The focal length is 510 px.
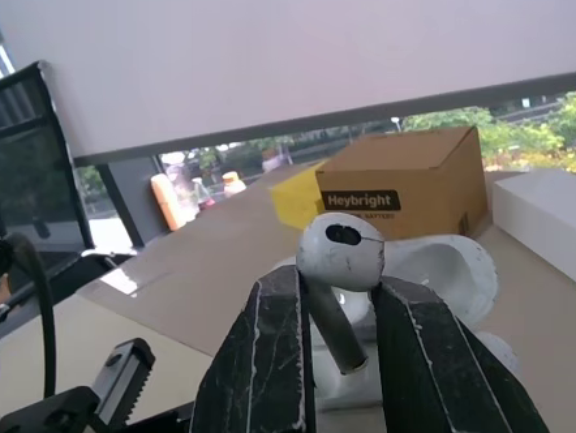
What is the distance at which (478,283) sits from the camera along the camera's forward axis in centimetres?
11.1

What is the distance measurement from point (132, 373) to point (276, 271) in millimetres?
103

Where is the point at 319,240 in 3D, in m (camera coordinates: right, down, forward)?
(0.006, 0.004, 0.092)

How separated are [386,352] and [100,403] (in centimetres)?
9.6

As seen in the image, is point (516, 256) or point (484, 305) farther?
point (516, 256)

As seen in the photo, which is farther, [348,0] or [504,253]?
[348,0]

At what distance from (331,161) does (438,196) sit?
12.5 centimetres

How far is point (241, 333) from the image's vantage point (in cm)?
7.3

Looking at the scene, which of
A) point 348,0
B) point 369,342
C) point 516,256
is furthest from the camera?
point 348,0

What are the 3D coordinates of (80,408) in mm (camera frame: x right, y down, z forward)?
(-54, 50, 131)

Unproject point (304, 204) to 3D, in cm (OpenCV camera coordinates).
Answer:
(1.8, -1.3, 55.5)

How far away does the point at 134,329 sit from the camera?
1.622 ft

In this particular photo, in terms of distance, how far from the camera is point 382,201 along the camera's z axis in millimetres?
457

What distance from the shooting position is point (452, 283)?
11.4cm

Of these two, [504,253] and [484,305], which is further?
[504,253]

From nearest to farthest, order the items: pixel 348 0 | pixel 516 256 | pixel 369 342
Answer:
pixel 369 342 → pixel 516 256 → pixel 348 0

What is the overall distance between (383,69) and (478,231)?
439 millimetres

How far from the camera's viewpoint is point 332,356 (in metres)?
0.100

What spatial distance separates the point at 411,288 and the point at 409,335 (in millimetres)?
14

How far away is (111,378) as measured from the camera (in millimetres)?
164

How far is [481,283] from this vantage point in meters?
0.111

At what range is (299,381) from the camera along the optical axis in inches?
2.44
